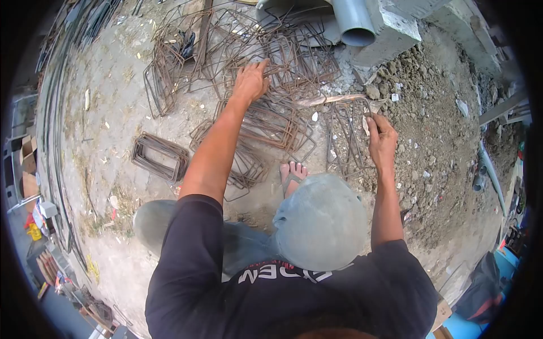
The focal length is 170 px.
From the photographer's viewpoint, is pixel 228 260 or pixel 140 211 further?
pixel 228 260

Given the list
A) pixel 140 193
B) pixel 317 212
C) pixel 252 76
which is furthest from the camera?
pixel 140 193

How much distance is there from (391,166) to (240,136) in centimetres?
49.3

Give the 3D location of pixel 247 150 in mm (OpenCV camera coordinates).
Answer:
(-82, -61, 620)

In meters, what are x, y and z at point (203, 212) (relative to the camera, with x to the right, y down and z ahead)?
(-0.100, 0.067, 0.238)

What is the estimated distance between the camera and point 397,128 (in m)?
0.56

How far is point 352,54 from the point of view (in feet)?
1.44

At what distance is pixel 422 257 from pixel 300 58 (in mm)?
1393

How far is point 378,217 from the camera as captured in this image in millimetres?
372

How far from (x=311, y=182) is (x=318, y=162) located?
1.372 feet

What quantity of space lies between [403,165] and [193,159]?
760mm

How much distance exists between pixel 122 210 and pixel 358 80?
4.214ft

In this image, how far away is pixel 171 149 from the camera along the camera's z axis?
1.882 ft

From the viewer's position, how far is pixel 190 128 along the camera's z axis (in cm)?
60.6

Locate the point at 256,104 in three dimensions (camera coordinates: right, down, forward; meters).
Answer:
(-0.049, -0.205, 0.548)

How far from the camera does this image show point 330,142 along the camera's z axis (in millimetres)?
601

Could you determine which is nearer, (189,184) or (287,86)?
(189,184)

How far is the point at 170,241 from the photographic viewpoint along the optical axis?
199 millimetres

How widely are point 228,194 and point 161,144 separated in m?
0.33

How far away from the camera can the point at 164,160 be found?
0.62 m

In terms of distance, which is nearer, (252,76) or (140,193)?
(252,76)

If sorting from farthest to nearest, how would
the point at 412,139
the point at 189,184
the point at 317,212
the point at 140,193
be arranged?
the point at 140,193
the point at 412,139
the point at 189,184
the point at 317,212

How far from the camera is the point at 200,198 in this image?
0.25 metres
